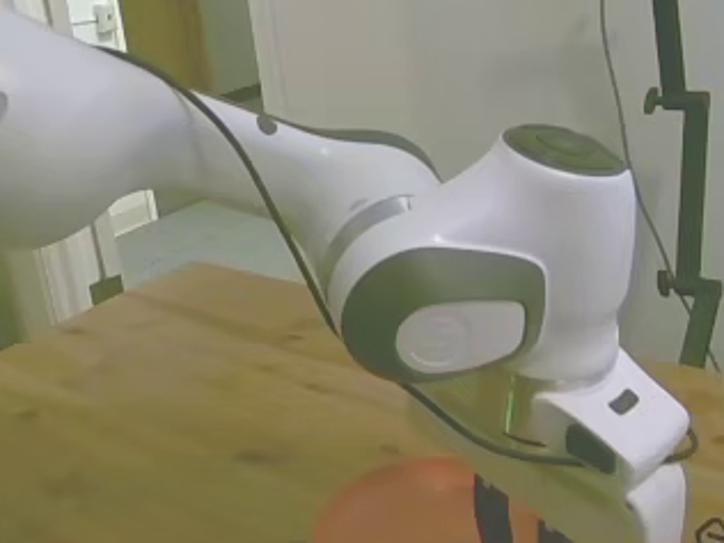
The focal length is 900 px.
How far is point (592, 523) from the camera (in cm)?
53.7
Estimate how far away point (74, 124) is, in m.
0.382
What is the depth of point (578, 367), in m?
0.503
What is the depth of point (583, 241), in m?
0.468
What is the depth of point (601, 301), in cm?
48.6
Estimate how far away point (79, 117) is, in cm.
38.4
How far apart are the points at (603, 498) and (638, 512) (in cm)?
3.2
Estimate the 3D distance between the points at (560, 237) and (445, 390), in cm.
18.9
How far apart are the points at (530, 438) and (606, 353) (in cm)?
7.6
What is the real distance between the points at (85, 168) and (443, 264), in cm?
18.0
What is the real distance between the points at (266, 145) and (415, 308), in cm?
14.1
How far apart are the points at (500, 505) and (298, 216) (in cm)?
24.7
